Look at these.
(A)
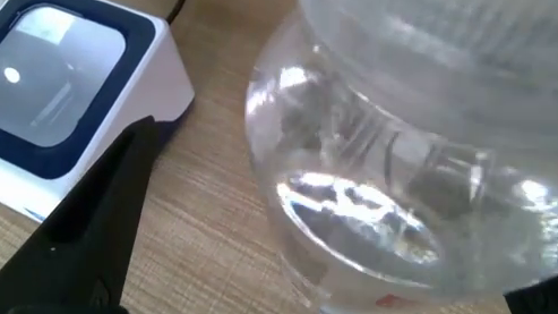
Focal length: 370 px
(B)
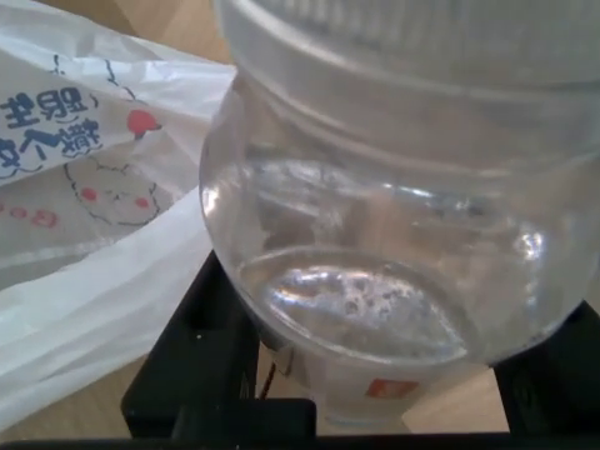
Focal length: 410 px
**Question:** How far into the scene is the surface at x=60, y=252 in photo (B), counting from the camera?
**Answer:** About 322 millimetres.

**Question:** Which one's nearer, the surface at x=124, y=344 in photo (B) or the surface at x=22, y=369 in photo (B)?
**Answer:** The surface at x=22, y=369 in photo (B) sits closer.

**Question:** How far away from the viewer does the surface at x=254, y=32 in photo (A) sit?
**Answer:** Estimated at 264 millimetres.

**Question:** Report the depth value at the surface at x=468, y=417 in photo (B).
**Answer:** 410 millimetres or so.

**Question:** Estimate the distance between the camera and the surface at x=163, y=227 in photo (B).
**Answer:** Looks like 233 millimetres.

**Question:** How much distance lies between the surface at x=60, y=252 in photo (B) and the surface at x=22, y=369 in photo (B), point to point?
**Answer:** 121 millimetres

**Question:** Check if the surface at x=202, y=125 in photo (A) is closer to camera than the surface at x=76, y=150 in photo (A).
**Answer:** no

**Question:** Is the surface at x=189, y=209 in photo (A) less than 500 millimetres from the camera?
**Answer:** yes

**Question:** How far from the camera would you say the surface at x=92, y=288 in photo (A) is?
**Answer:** Depth: 75 millimetres.

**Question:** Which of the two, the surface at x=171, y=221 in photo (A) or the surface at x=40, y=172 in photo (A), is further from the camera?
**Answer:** It's the surface at x=171, y=221 in photo (A).

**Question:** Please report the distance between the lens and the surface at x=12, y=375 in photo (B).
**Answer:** Close to 218 millimetres.

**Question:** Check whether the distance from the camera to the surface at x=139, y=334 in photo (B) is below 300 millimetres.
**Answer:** yes

